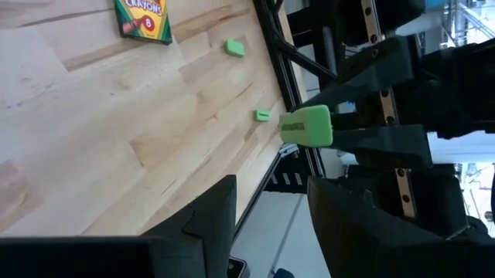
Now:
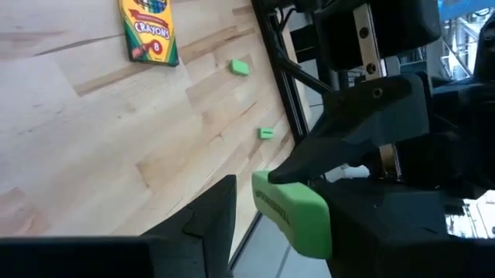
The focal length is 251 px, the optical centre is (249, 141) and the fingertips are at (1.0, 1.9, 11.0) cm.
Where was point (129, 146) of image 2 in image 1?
[122, 124]
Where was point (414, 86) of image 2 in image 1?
[400, 44]
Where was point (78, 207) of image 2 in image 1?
[72, 183]
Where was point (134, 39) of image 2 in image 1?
[125, 14]
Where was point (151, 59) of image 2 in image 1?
[143, 35]
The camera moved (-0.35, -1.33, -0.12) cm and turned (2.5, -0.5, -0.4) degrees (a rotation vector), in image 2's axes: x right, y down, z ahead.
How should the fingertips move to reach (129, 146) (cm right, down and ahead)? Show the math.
Match in image 1: (122, 124)
Lens distortion: small
Without the rotation = (122, 124) rotated by (-2.5, 0.5, 0.4) degrees = (125, 134)
Disparity in y = 134 - 146 = -12 px
Pixels from centre = 134 - 141 = -7 px
Depth = (focal length * move down - pixels from centre * move ahead) / disparity = (251 * (-1.33) - (-7) * (-0.12)) / (-12) = (-333.83 - 0.84) / (-12) = -334.67 / (-12) = 27.9 cm
Right of the camera = (x - centre x) * depth / focal length = (129 - 249) * 27.9 / 251 = -13.3 cm
Down from the camera = (y - centre y) * depth / focal length = (146 - 141) * 27.9 / 251 = 0.6 cm
From the fingertips = (right, down, depth) - fingertips = (-13.3, 0.6, 27.9) - (1.0, 1.9, 11.0) = (-14.3, -1.3, 16.9) cm
Would the fingertips close on that exact spot? no
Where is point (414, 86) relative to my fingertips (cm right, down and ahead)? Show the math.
Match in image 1: (400, 44)
Lens distortion: small
Without the rotation = (400, 44) rotated by (-2.5, 0.5, 0.4) degrees = (401, 57)
Disparity in y = 57 - 86 = -29 px
Pixels from centre = 57 - 141 = -84 px
Depth = (focal length * move down - pixels from centre * move ahead) / disparity = (251 * (-1.33) - (-84) * (-0.12)) / (-29) = (-333.83 - 10.08) / (-29) = -343.91 / (-29) = 11.9 cm
Right of the camera = (x - centre x) * depth / focal length = (414 - 249) * 11.9 / 251 = 7.8 cm
Down from the camera = (y - centre y) * depth / focal length = (86 - 141) * 11.9 / 251 = -2.6 cm
From the fingertips = (right, down, depth) - fingertips = (7.8, -2.6, 11.9) - (1.0, 1.9, 11.0) = (6.8, -4.5, 0.9) cm
Would the fingertips close on that exact spot? no
